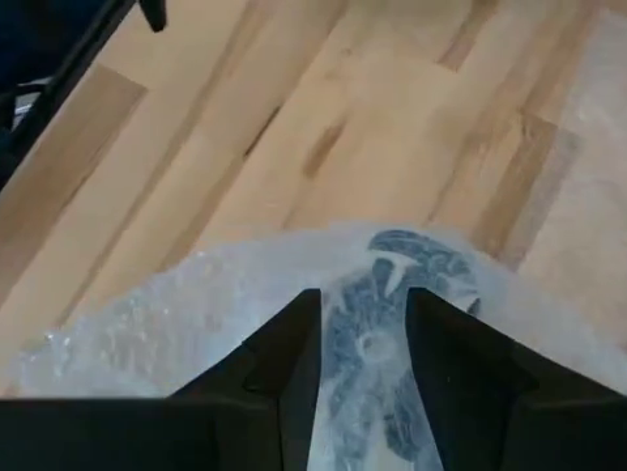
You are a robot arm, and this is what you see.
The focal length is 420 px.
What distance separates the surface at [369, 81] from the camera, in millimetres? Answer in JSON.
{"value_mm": 281}

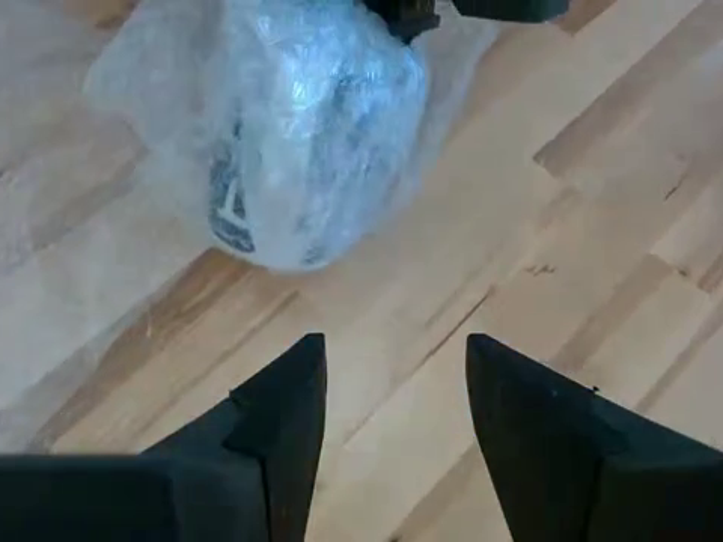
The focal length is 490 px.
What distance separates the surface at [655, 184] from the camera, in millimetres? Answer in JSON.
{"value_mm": 296}

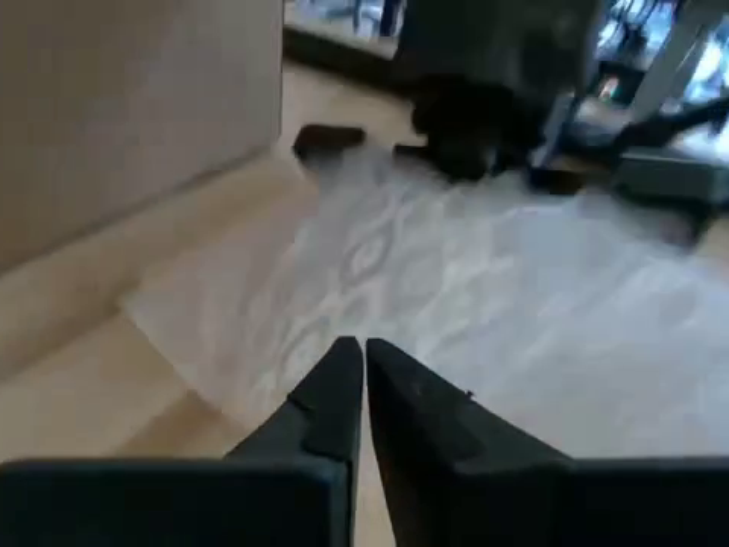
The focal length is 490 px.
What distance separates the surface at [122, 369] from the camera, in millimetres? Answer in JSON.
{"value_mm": 239}

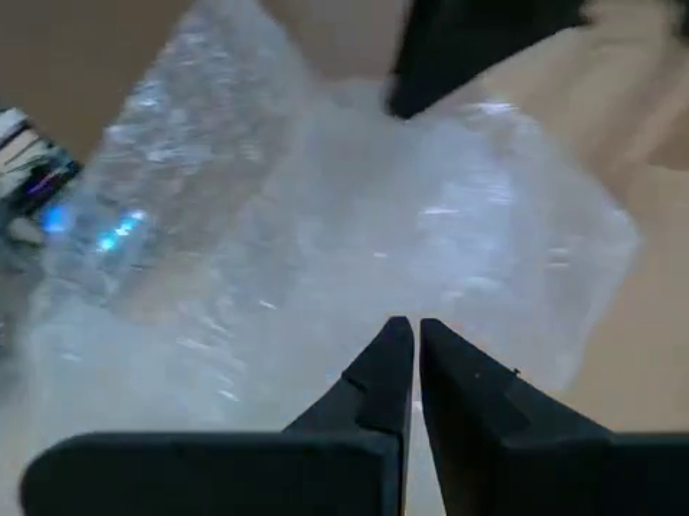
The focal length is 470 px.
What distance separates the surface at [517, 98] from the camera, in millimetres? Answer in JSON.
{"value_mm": 397}

